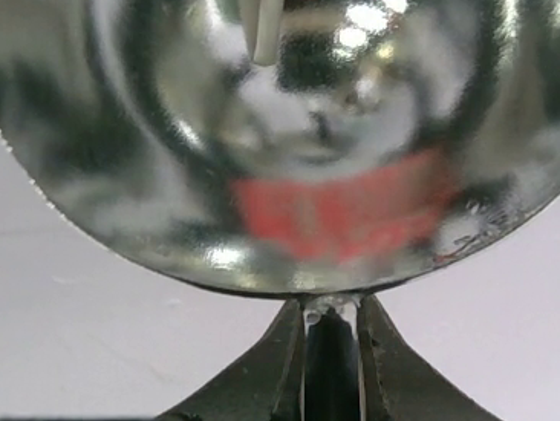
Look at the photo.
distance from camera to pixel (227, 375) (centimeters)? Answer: 9.3 cm
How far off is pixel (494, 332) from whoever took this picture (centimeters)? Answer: 50.6 cm
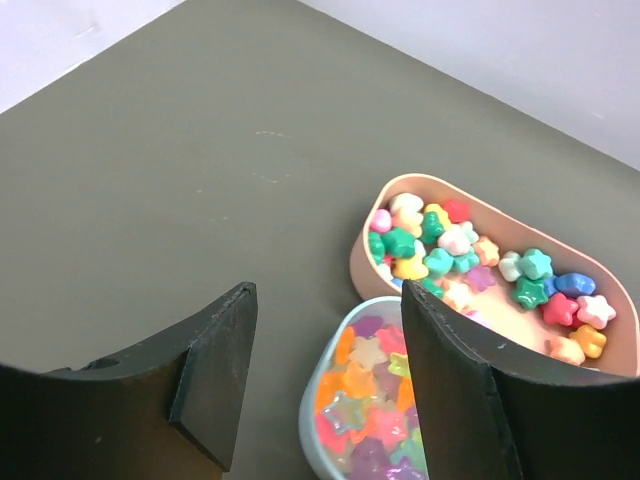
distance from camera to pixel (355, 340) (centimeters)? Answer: 22.8 cm
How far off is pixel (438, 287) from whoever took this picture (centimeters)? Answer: 25.8 cm
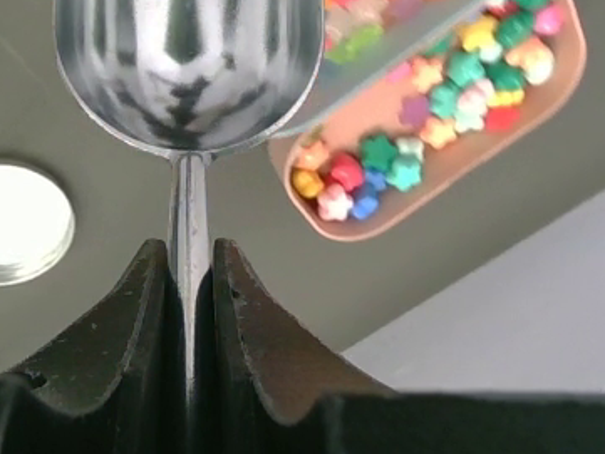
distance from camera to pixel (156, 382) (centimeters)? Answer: 9.1 cm
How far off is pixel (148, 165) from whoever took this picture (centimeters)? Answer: 38.7 cm
